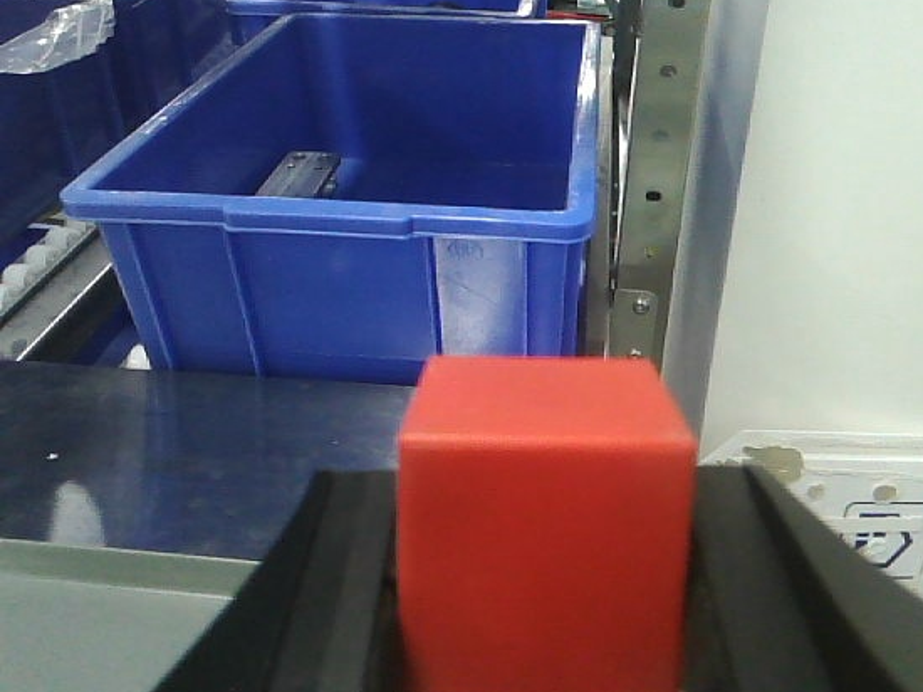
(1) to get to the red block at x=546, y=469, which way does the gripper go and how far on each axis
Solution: For the jaws to reach the red block at x=546, y=469, they need to travel 0.0 inches to the right, 0.9 inches up and 1.1 inches back.
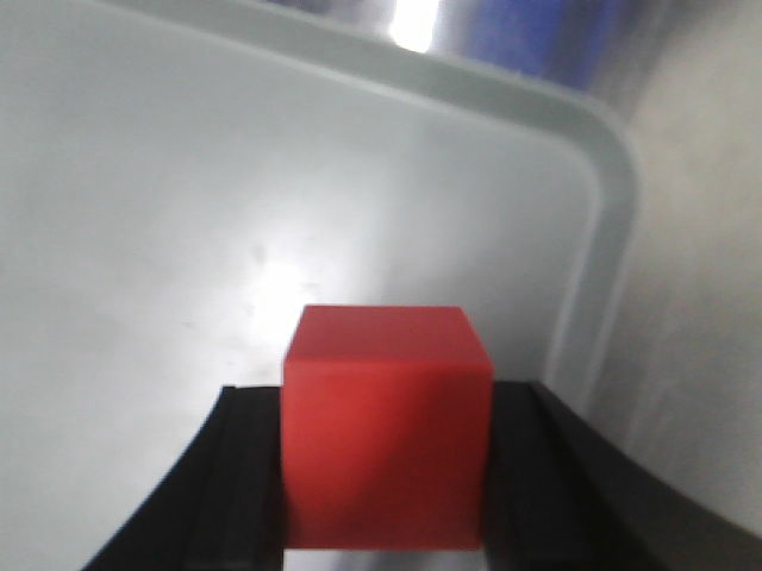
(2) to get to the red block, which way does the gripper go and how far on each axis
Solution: For the jaws to reach the red block, they need to travel 0.1 inches to the right, 0.7 inches up and 0.7 inches back.
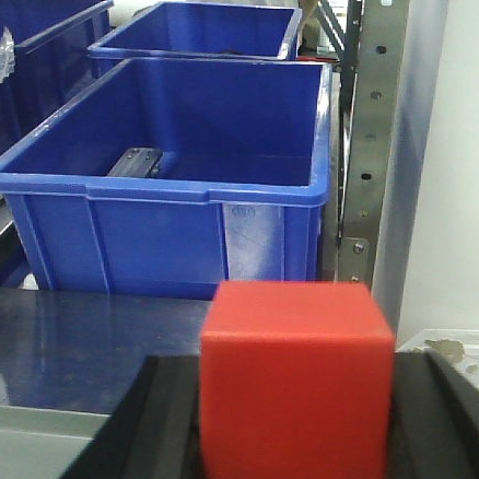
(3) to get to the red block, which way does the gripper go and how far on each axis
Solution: For the jaws to reach the red block, they need to travel 0.0 inches to the right, 0.9 inches up and 1.0 inches back.
